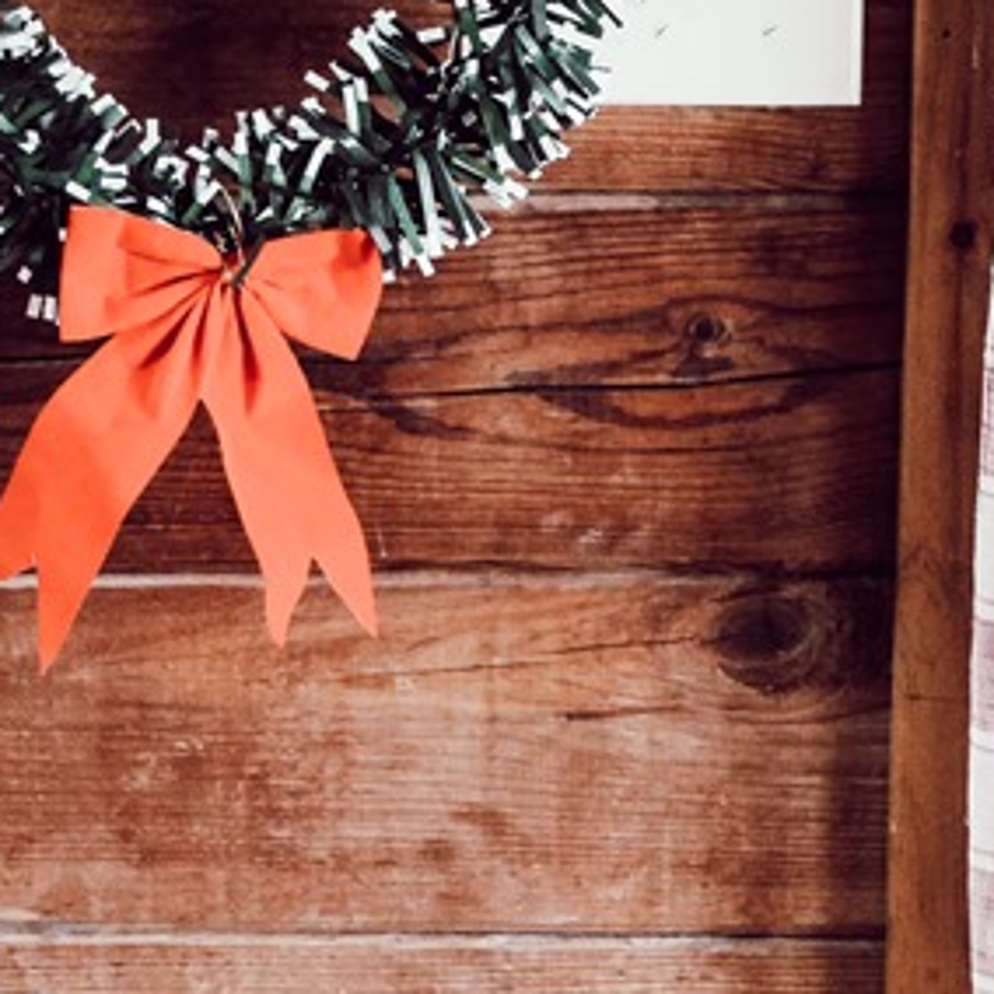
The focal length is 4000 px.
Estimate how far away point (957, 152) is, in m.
1.959
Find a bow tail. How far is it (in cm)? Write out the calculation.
Pixel: (288, 481)
Edges: (243, 302), (369, 631)
Size in pixels = sqrt((369 - 243)**2 + (631 - 302)**2) = 352 px
True size ~ 16.7 cm
Depth = focal length * true size / size in pixels = 4000 * 16.7 / 352 = 189.8 cm
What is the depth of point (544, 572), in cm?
202.0
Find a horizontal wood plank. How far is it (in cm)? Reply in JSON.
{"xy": [418, 334], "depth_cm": 199.5}
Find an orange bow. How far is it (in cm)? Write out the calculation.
Pixel: (155, 400)
Edges: (36, 659), (313, 232)
Size in pixels = sqrt((313 - 36)**2 + (659 - 232)**2) = 509 px
True size ~ 23.9 cm
Depth = focal length * true size / size in pixels = 4000 * 23.9 / 509 = 187.8 cm
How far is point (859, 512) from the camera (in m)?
2.014
